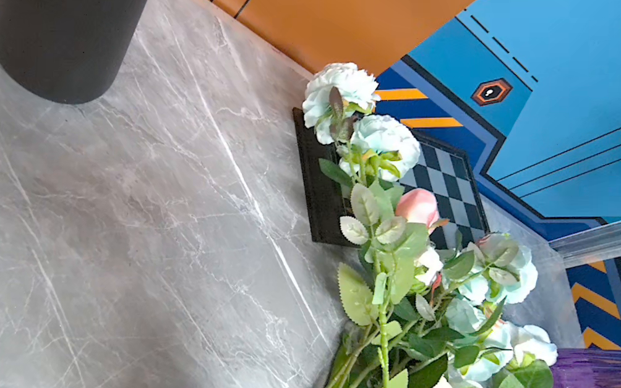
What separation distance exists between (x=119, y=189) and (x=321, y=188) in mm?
219

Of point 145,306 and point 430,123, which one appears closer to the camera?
point 145,306

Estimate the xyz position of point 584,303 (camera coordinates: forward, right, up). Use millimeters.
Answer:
(912, 500, -200)

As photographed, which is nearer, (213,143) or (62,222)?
(62,222)

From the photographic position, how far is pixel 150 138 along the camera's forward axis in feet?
1.159

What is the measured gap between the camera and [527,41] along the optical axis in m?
0.581

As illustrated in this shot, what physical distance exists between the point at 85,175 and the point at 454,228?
0.465m

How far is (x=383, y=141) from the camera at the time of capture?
0.434 metres

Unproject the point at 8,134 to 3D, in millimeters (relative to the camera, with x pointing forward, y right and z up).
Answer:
(268, -220, 42)

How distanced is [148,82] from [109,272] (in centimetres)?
17.8

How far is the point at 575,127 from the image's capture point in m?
0.704

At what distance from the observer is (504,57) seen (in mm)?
600

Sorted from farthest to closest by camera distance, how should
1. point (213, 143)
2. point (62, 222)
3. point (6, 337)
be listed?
point (213, 143)
point (62, 222)
point (6, 337)

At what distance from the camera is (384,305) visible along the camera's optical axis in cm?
38.1

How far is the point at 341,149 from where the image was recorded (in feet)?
1.489

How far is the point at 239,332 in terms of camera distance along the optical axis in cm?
34.6

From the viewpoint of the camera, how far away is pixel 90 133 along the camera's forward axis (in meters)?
0.314

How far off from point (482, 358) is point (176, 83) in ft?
1.414

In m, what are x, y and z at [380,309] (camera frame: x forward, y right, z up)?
(0.381, 0.056, -0.096)

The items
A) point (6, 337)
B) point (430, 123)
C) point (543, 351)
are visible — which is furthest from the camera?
point (430, 123)

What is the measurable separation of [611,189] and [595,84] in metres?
0.259

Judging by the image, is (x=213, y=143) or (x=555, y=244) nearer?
(x=213, y=143)
